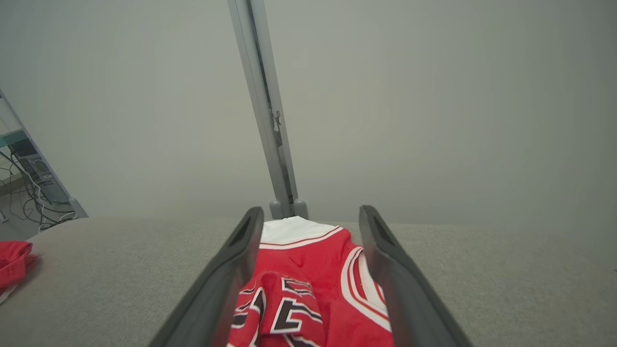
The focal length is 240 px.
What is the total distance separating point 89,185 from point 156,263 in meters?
0.810

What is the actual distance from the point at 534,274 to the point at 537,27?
414 millimetres

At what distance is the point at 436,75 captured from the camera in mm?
466

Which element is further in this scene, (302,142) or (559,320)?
(302,142)

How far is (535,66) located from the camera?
0.417 metres

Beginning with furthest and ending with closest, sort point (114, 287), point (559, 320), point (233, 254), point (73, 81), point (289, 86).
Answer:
point (73, 81), point (289, 86), point (114, 287), point (559, 320), point (233, 254)

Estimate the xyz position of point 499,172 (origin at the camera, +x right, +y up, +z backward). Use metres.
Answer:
(0.431, -0.001, -0.522)

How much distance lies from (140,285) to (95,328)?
6.2 centimetres

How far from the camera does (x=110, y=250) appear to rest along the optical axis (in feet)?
1.290

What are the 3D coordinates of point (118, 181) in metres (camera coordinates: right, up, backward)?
(-0.668, -0.033, -0.828)

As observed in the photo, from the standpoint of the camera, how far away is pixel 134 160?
762 millimetres

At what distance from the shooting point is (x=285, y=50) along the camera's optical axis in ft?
1.682

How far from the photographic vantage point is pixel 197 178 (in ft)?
2.417

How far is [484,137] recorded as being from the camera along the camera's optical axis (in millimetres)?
497

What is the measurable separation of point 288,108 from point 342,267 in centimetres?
39.9

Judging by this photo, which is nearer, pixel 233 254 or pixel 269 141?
pixel 233 254

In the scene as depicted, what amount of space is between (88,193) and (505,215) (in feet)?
4.524

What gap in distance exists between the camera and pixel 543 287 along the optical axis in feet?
0.835

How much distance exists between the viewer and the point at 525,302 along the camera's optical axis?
0.243 meters

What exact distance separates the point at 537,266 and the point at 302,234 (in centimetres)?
30.6

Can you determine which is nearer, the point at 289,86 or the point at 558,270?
the point at 558,270

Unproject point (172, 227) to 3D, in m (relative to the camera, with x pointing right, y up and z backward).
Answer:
(-0.255, -0.104, -0.445)

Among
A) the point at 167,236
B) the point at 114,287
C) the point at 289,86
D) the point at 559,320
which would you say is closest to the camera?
the point at 559,320
